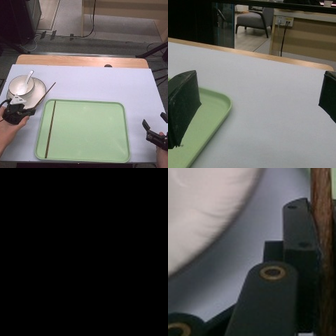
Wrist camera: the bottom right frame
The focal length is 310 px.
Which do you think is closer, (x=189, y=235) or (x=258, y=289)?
(x=258, y=289)

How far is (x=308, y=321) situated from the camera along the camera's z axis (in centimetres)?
8.1

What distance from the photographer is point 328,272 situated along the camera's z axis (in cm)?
8.7

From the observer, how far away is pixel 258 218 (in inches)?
6.15

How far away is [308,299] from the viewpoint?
0.080 metres

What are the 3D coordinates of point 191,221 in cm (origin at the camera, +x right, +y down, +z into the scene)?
(-2.8, -1.5, 14.8)

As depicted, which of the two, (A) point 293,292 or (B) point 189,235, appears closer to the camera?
(A) point 293,292

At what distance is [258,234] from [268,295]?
9.0cm

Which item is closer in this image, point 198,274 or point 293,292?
point 293,292

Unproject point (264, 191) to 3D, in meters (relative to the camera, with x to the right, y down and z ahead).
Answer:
(0.007, -0.032, 0.160)

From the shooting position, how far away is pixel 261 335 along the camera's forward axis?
56mm

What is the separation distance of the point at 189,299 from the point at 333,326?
8.1 cm

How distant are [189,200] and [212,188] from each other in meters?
0.012

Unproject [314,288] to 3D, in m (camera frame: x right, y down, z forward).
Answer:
(0.016, 0.009, 0.079)

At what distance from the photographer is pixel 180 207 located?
15.3 cm

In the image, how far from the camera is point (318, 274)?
7.9 centimetres

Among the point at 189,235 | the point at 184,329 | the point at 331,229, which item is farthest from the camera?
the point at 189,235

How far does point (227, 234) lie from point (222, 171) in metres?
0.031

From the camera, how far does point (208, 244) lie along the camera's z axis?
0.435ft

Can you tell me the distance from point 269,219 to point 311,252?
81 mm

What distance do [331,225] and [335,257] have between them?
1.1 cm

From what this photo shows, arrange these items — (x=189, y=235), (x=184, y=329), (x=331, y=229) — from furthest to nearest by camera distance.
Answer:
(x=189, y=235) > (x=331, y=229) > (x=184, y=329)

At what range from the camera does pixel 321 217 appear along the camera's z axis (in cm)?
9.4
